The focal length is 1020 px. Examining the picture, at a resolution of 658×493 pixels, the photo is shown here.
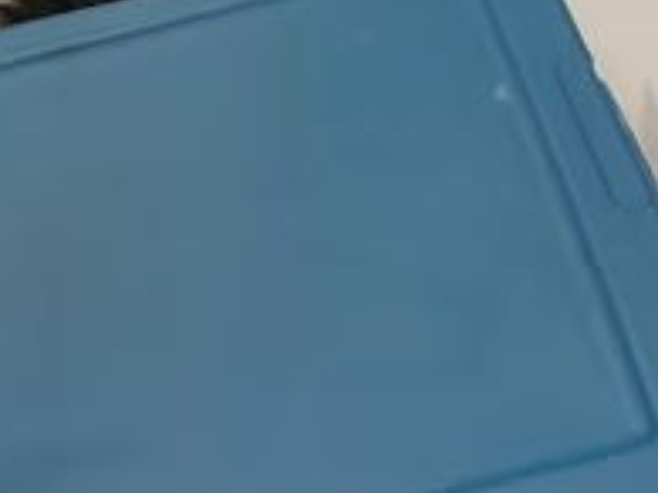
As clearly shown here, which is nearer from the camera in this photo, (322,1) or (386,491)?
(386,491)

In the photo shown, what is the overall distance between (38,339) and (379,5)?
0.191 meters

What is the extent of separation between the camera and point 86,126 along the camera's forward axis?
414 mm

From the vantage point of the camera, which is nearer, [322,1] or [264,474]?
[264,474]

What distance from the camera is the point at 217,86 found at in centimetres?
41.3

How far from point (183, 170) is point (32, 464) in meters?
0.124

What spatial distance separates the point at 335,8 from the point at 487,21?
6.5 cm

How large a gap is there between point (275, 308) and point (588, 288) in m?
0.101

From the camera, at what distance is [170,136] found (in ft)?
1.316

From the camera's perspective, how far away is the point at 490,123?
1.214 ft

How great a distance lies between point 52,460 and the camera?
0.318m

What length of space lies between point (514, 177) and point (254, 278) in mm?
96

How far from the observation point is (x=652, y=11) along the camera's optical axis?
630 mm

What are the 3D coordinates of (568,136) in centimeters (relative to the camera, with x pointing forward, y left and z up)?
(35.6, -8.3, 3.8)

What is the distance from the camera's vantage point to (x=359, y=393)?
1.024ft

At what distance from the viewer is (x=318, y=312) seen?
33.5 centimetres

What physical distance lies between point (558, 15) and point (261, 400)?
7.52 inches

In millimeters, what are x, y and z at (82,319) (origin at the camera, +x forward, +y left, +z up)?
(354, 85, -25)

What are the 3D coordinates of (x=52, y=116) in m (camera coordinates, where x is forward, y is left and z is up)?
(0.421, 0.113, 0.053)

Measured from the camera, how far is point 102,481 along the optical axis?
12.19 inches

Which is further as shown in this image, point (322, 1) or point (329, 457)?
point (322, 1)
